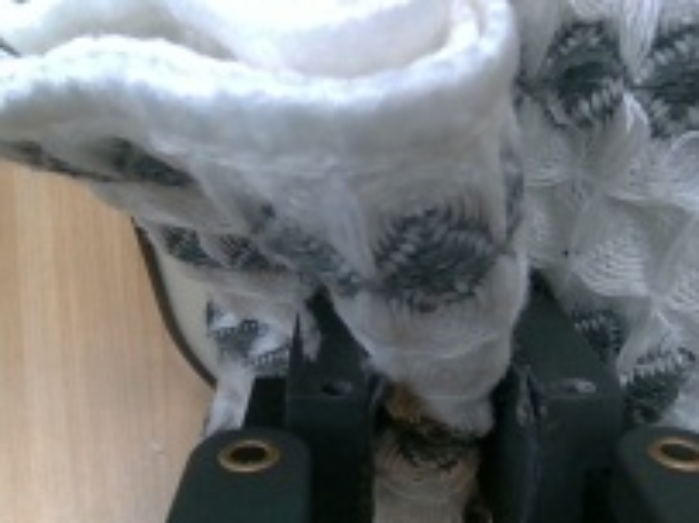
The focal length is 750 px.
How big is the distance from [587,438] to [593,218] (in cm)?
2.5

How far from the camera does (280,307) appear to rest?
9.2 cm

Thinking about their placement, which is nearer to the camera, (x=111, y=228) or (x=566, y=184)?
(x=566, y=184)

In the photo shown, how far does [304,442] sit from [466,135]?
3.4 centimetres

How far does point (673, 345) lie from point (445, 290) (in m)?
0.032

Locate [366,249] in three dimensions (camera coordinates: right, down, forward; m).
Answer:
(0.002, -0.001, 0.071)

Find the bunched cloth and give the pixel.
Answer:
(321, 108)

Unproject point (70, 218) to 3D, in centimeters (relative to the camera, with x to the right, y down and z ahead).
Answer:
(-8.5, -1.3, 23.1)

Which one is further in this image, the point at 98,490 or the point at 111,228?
the point at 111,228

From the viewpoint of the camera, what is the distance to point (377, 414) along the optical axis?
83 millimetres

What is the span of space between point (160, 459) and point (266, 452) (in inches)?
4.72

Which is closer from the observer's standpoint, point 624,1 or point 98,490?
point 624,1

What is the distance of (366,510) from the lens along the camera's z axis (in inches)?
3.03

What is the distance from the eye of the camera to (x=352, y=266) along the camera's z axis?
73 millimetres

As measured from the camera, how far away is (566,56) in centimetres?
7.5

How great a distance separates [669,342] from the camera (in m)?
0.087

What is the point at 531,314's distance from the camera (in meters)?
0.088

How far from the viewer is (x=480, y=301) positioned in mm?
76
